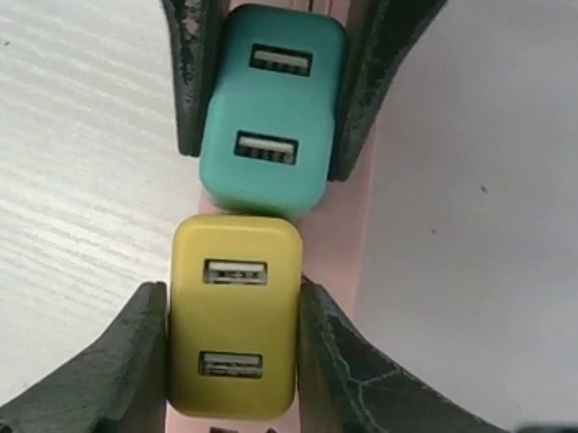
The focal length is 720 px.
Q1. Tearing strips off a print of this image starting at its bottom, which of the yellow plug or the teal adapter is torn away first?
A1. the yellow plug

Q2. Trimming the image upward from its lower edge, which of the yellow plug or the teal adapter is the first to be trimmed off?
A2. the yellow plug

